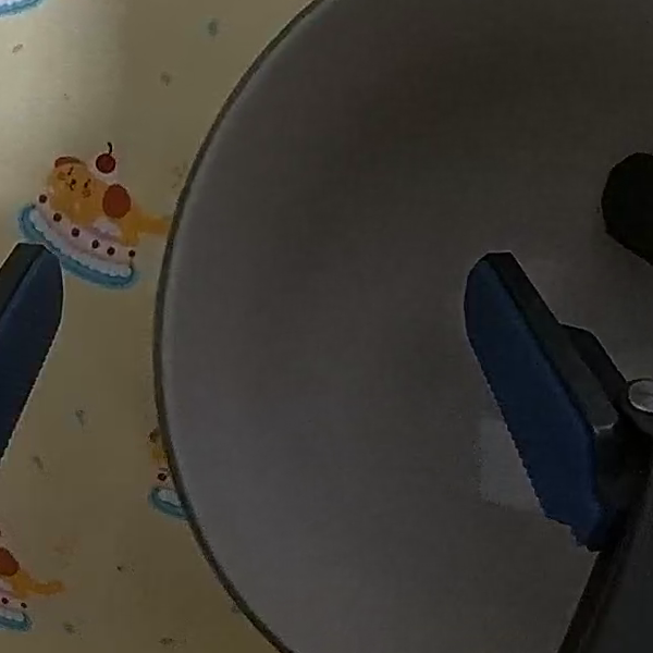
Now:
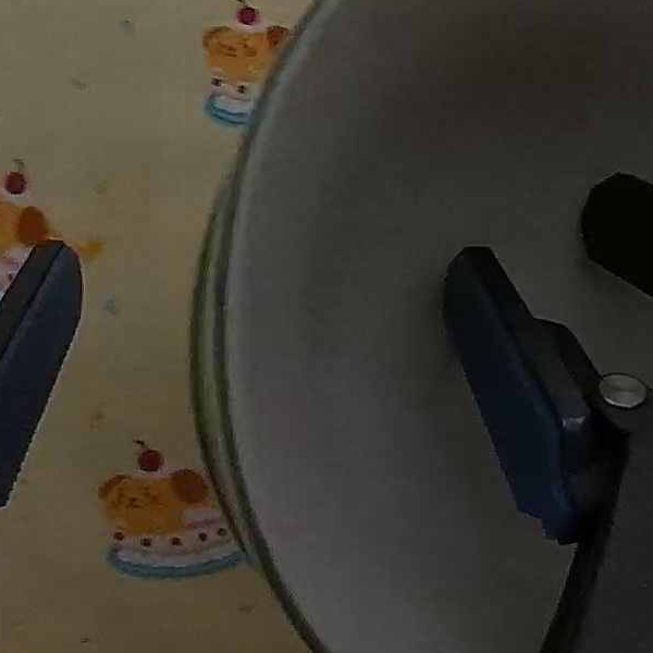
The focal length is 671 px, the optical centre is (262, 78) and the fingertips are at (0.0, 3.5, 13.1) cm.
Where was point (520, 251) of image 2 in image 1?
[545, 242]
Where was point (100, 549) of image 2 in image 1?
[143, 487]
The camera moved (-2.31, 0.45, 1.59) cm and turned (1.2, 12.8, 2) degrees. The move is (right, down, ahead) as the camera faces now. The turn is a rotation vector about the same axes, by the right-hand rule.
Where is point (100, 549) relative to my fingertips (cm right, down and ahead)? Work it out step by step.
Match in image 1: (143, 487)
Lens distortion: too large to triangulate
Depth ≈ 12.6 cm
Right of the camera ≈ -3.8 cm
Down from the camera ≈ 11.1 cm
From the fingertips = (right, down, depth) − fingertips = (-3.8, 11.1, 12.6) − (0.0, 3.5, 13.1) = (-3.8, 7.6, -0.5) cm
Between the fingers? no
